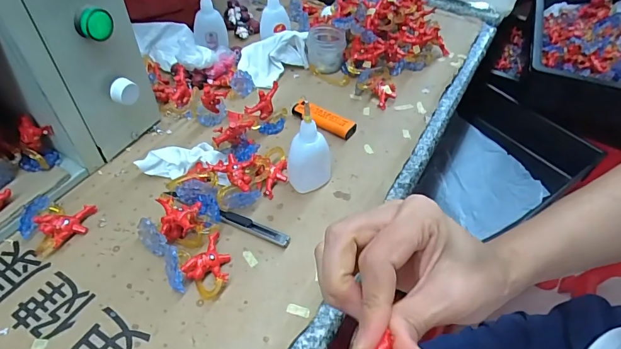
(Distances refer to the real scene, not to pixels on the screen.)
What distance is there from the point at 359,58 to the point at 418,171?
180mm

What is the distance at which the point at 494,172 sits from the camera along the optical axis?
78.5cm

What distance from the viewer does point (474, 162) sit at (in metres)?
0.797

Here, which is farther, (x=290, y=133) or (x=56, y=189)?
(x=290, y=133)

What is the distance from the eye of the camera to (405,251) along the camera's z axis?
0.194 meters

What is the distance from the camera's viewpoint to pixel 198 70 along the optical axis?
530 millimetres

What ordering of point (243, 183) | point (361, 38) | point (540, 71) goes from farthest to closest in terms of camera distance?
point (540, 71) → point (361, 38) → point (243, 183)

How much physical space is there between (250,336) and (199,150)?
0.202 metres

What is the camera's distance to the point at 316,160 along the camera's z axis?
1.256 ft

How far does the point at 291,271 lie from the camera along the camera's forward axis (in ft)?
1.141

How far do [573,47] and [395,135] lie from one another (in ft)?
1.882

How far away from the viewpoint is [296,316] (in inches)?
12.67

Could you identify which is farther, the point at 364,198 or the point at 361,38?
the point at 361,38

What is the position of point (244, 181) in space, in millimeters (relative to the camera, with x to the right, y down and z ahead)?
(-64, 7, 387)

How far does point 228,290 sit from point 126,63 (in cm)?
25.2

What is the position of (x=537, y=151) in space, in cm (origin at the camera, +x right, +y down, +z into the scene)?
(49.3, -5.0, 86.2)

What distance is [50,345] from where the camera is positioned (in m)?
0.303

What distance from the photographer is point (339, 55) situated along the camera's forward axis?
55.0 cm

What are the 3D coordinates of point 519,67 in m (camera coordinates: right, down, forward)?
(0.484, -0.247, 0.917)

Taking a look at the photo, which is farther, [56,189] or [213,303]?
[56,189]

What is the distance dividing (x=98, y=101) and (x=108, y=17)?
0.085 m

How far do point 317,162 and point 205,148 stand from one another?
0.423ft

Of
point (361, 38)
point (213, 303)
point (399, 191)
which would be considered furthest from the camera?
point (361, 38)
